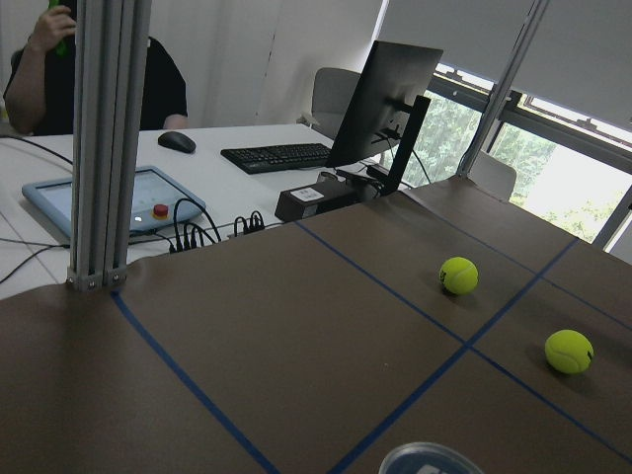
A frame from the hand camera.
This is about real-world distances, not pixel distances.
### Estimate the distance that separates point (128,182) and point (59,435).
Going straight from point (128,182) to point (59,435) covers 0.285 m.

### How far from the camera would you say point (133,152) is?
The camera's distance to point (133,152) comes out to 0.542 m.

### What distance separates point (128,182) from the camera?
The camera is separated from point (128,182) by 0.555 m.

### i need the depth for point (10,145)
The distance between the lens and point (10,145) is 1.103 m.

